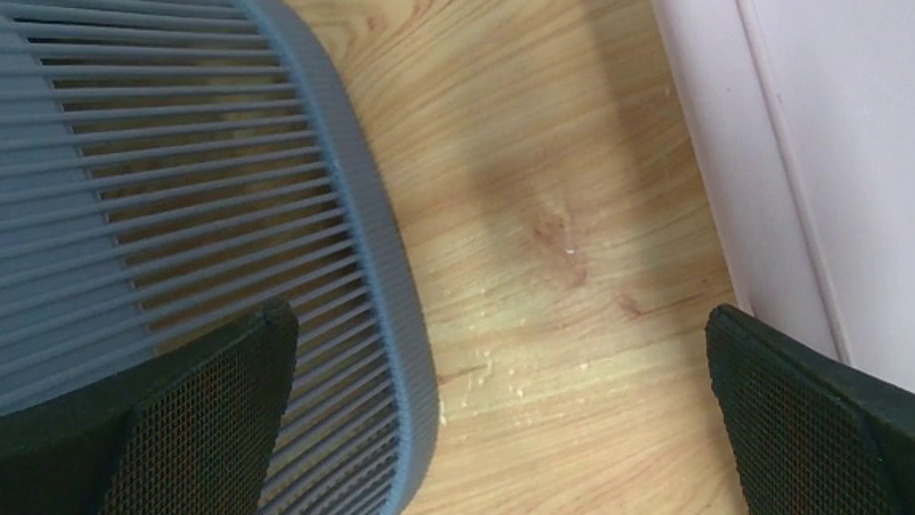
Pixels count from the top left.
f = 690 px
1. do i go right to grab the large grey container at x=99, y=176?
Nope.
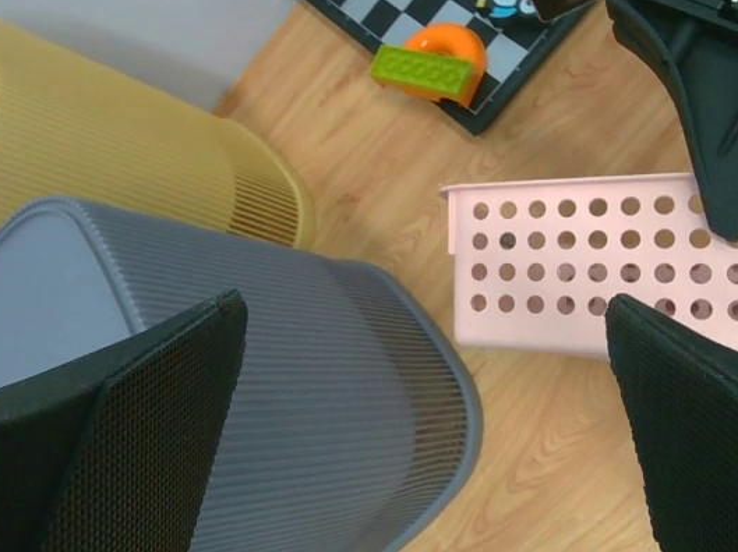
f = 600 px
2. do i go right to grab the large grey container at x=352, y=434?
Nope.
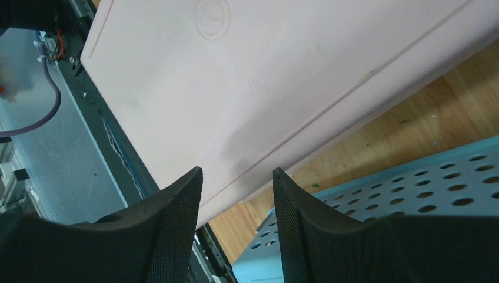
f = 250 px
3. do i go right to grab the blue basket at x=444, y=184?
Yep.
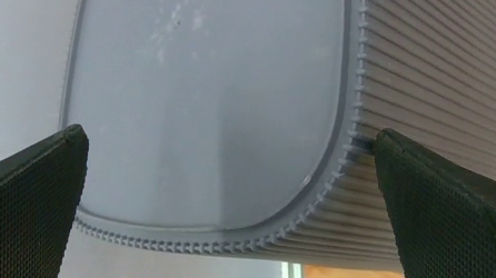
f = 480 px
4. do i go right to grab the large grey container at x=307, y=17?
Yep.
